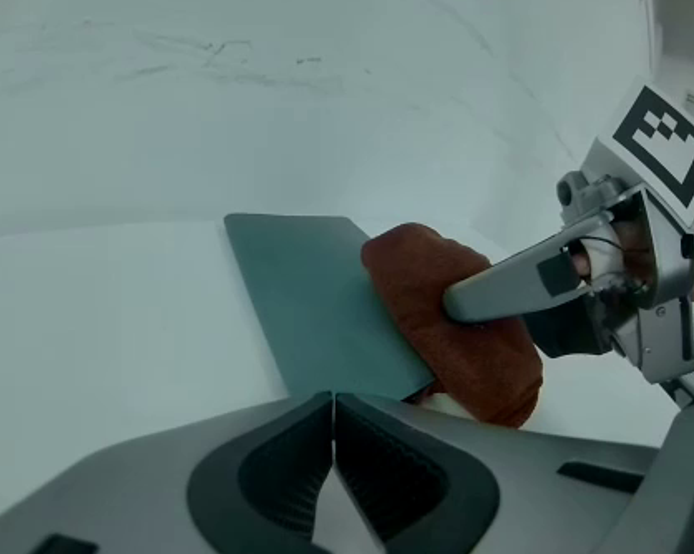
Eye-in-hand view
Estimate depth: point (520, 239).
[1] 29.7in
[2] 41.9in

1

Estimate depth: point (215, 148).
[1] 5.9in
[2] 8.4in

2

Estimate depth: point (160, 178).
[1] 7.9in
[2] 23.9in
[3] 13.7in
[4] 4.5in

1

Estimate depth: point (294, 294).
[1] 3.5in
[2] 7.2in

2

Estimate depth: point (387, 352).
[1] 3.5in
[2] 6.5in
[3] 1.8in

2

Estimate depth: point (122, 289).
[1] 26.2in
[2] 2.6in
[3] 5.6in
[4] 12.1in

3

